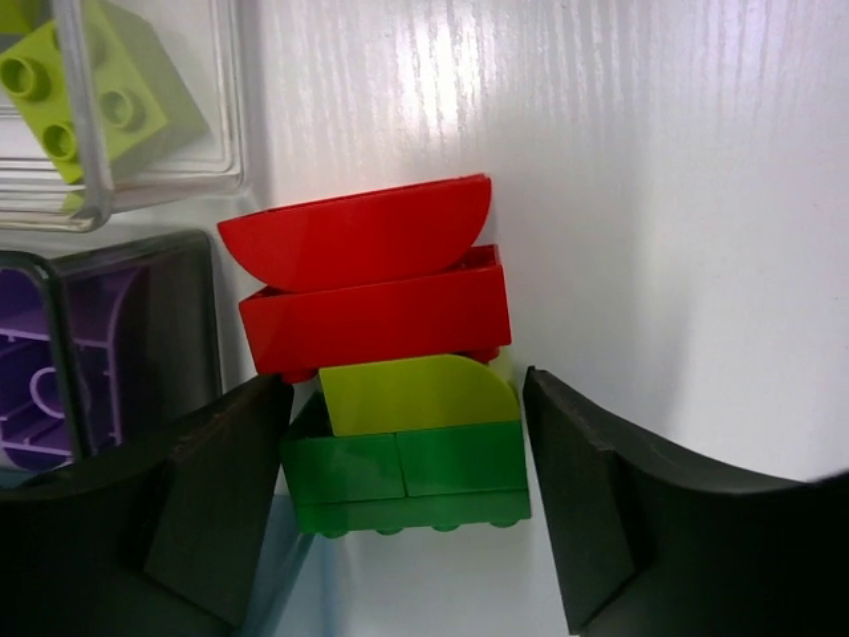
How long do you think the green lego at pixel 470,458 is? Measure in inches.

Roughly 1.2 inches.

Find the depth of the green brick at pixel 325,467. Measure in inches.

Roughly 5.2 inches.

